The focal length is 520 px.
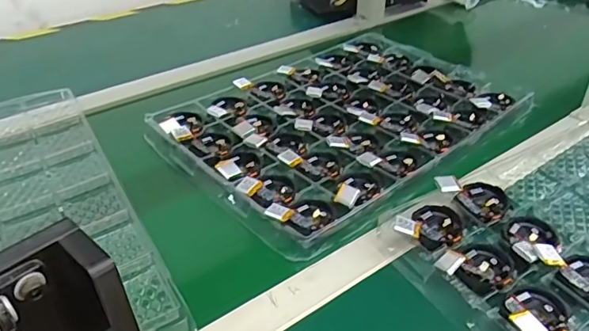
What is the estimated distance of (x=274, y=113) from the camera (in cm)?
68.3

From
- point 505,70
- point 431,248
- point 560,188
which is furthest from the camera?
point 505,70

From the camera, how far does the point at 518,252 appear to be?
45.7 cm

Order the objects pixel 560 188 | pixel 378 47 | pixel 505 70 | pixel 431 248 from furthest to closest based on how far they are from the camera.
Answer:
pixel 505 70
pixel 378 47
pixel 560 188
pixel 431 248

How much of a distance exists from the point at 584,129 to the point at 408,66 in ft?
0.86

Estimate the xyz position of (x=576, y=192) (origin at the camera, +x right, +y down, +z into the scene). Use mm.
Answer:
(298, 28, 549)

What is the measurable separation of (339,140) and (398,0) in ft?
1.66

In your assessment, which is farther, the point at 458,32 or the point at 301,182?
the point at 458,32

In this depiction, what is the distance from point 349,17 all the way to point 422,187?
51.6 cm

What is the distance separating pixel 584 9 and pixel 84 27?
1018mm

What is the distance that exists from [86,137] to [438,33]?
3.886 ft

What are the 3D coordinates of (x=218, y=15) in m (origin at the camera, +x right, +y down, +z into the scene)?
(-0.156, -0.307, 1.063)

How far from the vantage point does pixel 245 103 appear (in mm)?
711

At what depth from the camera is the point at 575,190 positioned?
55.2cm

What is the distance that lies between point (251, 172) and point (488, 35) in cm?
103.4

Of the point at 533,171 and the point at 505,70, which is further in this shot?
the point at 505,70

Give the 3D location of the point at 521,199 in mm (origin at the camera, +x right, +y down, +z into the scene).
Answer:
(238, 35, 545)

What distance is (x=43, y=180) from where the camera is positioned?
1.885ft

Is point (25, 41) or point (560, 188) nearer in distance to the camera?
point (560, 188)

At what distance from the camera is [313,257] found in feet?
1.63

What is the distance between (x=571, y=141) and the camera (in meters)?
0.63

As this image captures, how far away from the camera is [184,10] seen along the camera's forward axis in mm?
1056

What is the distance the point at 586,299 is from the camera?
1.389ft
